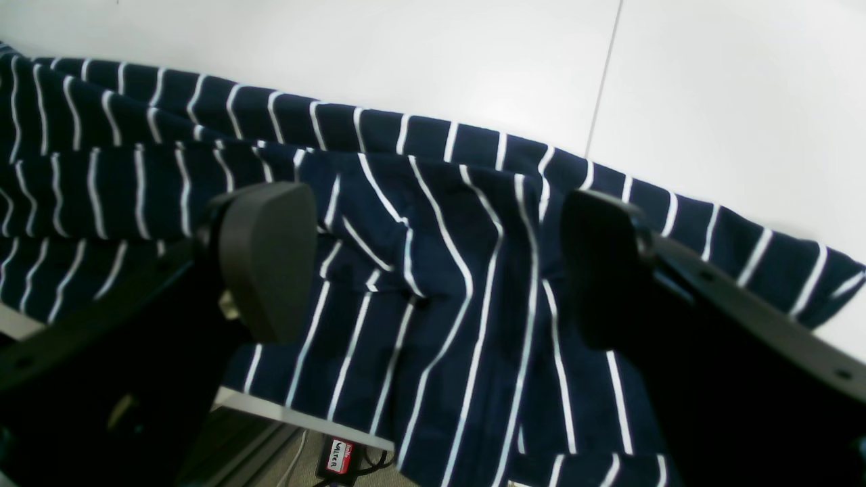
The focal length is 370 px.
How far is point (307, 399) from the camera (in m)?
0.228
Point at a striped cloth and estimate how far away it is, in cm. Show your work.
Position in the image: (440, 360)
Edges: (371, 433), (441, 120)
Apparent span = √((441 − 371)² + (433 − 120)²) = 321 px
True span ≈ 19.3 cm
Distance = focal length × true span / apparent span = 370 × 19.3 / 321 = 22.2 cm
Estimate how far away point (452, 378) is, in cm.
21.7
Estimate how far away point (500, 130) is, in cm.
23.0
